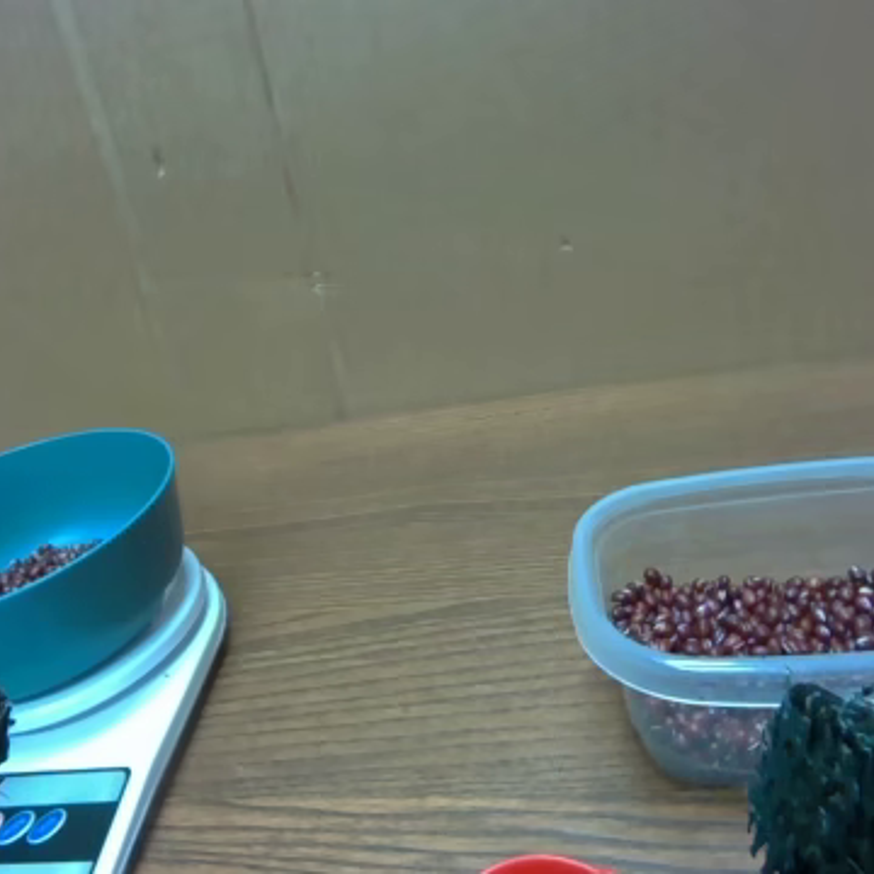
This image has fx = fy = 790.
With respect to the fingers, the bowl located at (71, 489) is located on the left.
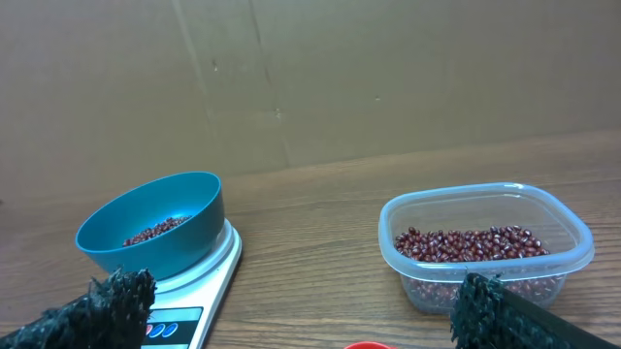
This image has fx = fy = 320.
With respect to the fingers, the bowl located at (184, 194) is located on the left.
